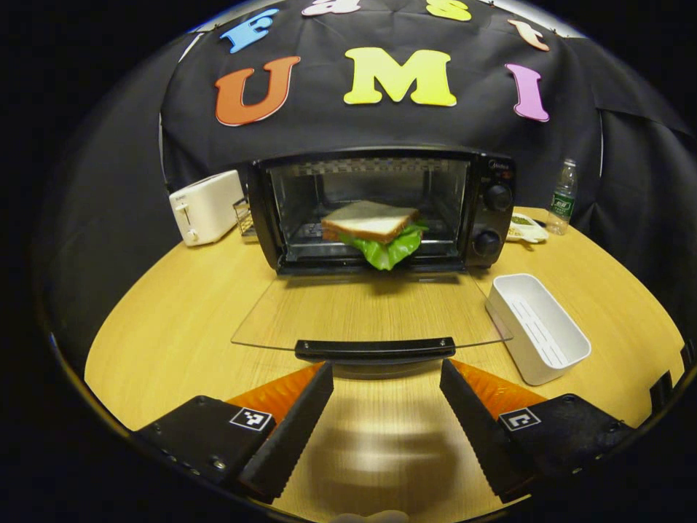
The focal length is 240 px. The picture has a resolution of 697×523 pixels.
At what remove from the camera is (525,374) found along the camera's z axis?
152 mm

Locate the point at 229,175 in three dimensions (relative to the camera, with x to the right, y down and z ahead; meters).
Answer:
(-0.335, -0.260, 0.537)

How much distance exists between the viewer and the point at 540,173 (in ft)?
1.811

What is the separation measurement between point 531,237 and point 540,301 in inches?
9.40

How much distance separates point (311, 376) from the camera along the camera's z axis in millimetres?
124

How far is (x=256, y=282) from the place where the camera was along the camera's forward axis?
1.210 feet

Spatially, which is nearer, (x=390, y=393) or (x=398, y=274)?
(x=390, y=393)

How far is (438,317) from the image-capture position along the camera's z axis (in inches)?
10.25

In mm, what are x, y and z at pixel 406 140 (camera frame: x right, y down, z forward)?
(151, -398, 572)

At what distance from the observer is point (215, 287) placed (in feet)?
1.205

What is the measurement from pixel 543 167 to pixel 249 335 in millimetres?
976

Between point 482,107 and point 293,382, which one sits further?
point 482,107

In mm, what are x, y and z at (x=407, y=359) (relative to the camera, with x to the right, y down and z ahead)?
(46, 93, 174)

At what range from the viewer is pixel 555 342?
0.171 m

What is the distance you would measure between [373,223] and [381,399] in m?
0.231

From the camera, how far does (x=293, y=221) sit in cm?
37.1

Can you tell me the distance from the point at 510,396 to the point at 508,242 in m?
0.415

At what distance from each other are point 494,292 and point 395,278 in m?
0.147

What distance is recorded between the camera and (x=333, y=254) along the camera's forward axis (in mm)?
346

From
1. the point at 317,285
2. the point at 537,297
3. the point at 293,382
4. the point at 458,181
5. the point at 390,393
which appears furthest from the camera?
the point at 317,285

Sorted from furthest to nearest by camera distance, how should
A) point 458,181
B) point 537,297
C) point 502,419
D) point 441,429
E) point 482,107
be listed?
point 482,107
point 458,181
point 537,297
point 441,429
point 502,419

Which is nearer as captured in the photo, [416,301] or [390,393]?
[390,393]

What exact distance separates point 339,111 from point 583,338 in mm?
767
